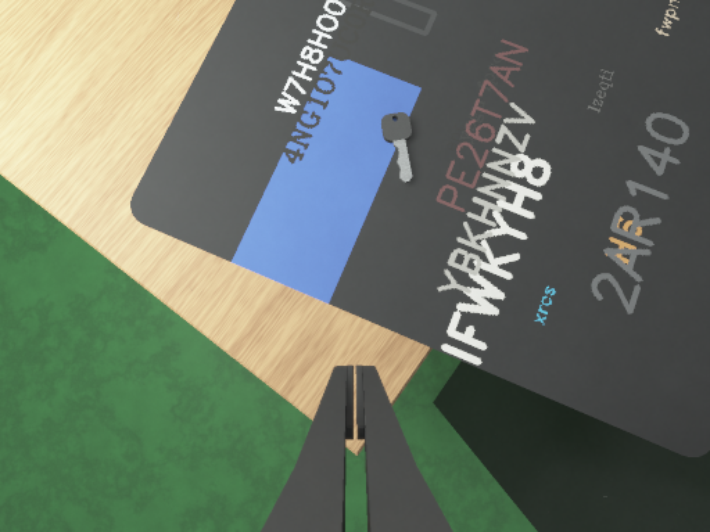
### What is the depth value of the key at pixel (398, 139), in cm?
22.0 centimetres

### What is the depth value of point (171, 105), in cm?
22.8 centimetres

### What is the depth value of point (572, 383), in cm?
20.4 centimetres

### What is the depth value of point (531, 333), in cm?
20.8 centimetres

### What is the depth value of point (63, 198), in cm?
22.0 centimetres

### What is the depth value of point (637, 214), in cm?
21.8 centimetres

